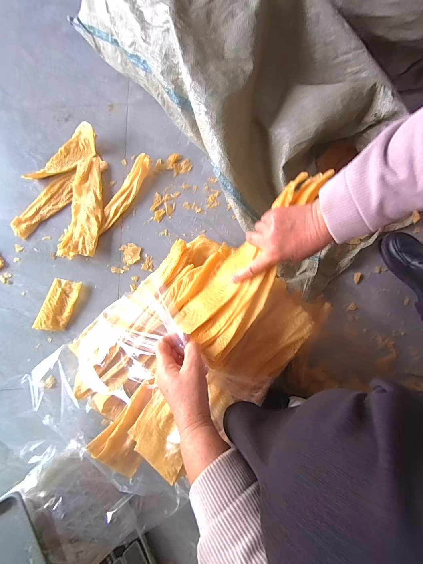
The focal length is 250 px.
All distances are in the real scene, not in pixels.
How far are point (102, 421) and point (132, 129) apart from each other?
78.2 centimetres

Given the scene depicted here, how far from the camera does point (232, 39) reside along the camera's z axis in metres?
0.53

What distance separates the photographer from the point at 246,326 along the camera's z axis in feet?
1.25

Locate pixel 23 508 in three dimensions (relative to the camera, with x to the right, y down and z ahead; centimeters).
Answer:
(-29.9, 36.1, 40.5)

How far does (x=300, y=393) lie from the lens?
0.53m

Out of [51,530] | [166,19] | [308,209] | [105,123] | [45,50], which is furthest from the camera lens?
[45,50]

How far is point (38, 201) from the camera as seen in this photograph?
67.1 centimetres

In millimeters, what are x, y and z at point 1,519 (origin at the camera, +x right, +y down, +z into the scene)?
(-340, 384, 411)

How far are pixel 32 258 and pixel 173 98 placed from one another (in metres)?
0.52

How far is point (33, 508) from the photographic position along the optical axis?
42.2 cm

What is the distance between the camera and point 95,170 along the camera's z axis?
0.69 m

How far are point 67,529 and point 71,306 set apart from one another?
40.4cm

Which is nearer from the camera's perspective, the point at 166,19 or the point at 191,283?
the point at 191,283

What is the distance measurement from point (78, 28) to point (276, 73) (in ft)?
1.88

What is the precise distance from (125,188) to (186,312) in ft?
1.41

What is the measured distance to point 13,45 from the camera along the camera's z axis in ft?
2.77

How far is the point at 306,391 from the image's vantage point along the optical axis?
53.4 cm

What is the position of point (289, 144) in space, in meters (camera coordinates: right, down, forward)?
(0.174, -0.307, 0.565)

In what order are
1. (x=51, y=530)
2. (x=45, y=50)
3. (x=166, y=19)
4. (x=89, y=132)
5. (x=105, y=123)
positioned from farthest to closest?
(x=45, y=50)
(x=105, y=123)
(x=89, y=132)
(x=166, y=19)
(x=51, y=530)

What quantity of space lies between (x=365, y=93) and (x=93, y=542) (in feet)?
3.31

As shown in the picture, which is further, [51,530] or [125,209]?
[125,209]

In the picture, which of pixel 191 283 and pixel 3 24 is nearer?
pixel 191 283

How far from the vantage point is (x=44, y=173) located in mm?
681
